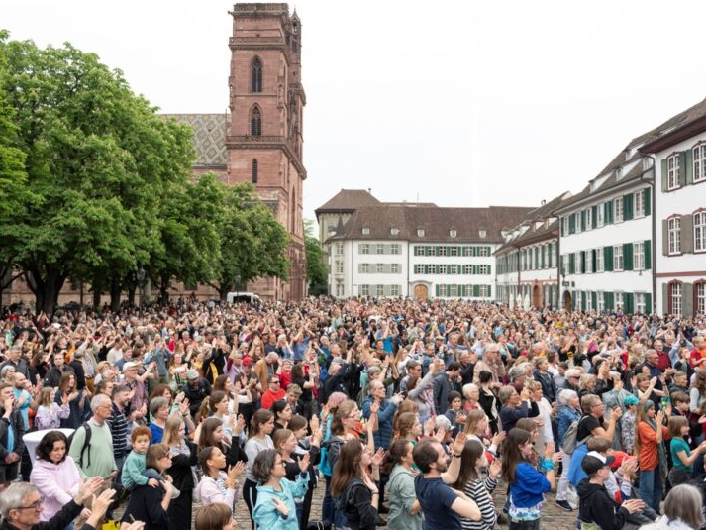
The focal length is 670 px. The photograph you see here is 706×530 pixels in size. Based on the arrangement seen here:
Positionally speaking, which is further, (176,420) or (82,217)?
(82,217)

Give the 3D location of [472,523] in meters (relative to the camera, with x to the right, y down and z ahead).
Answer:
(0.97, 2.10, 5.45)

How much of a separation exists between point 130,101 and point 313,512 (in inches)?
1090

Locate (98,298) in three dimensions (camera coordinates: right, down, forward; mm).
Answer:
(-13394, 1774, 35516)

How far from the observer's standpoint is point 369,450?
6.23m

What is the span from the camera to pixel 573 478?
6526 mm

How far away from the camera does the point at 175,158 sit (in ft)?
125

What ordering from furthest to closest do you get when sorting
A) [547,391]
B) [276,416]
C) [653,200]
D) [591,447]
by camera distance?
[653,200], [547,391], [276,416], [591,447]

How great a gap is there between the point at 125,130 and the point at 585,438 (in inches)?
1142

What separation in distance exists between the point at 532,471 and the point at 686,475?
8.52 feet

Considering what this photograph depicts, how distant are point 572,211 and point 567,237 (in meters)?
1.91

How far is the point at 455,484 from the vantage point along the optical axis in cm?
543

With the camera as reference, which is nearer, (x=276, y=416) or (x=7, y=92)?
(x=276, y=416)

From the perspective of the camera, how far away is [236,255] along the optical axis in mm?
56769

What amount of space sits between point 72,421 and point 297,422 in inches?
166

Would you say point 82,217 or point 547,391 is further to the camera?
point 82,217

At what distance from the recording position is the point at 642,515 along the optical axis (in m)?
5.74

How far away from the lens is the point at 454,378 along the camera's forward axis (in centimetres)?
1046

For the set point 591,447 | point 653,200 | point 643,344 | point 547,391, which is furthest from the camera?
point 653,200

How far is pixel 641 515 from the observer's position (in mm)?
5718

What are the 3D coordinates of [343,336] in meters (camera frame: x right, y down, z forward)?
(-0.27, 1.93, 18.22)

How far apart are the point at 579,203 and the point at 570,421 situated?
35681mm

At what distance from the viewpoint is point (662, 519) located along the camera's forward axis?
16.4 ft
